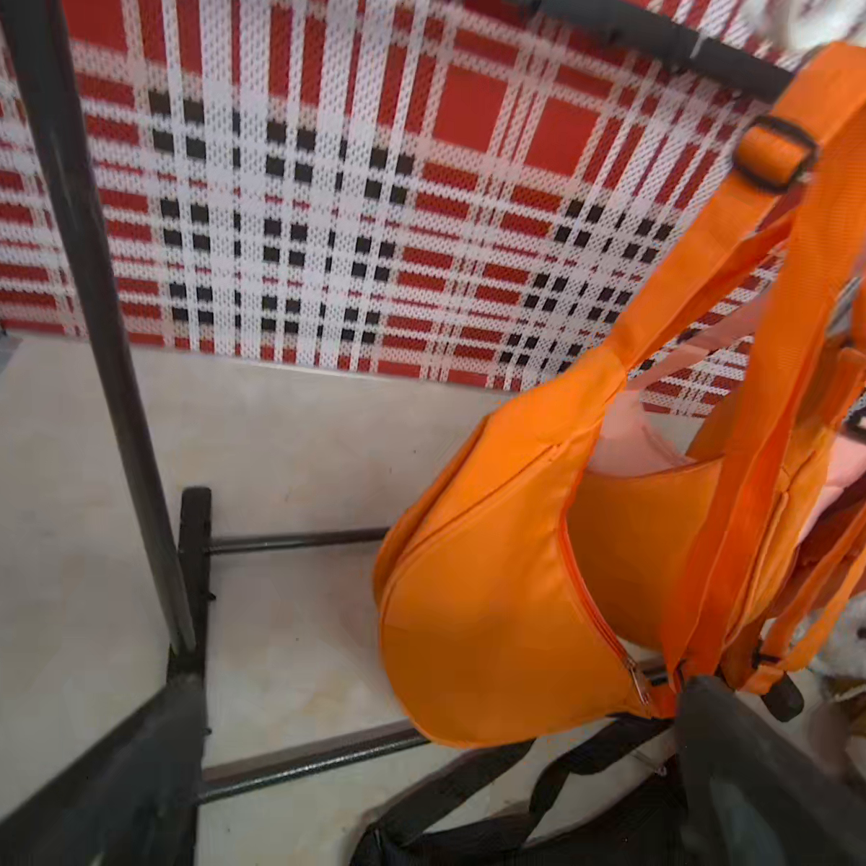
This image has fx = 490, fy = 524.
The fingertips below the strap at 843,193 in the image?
yes

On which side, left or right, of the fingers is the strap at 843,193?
right

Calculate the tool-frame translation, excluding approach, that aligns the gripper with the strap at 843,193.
right: 0.168 meters and up: 0.078 meters

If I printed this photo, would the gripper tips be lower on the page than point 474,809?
no

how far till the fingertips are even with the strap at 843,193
0.159 meters

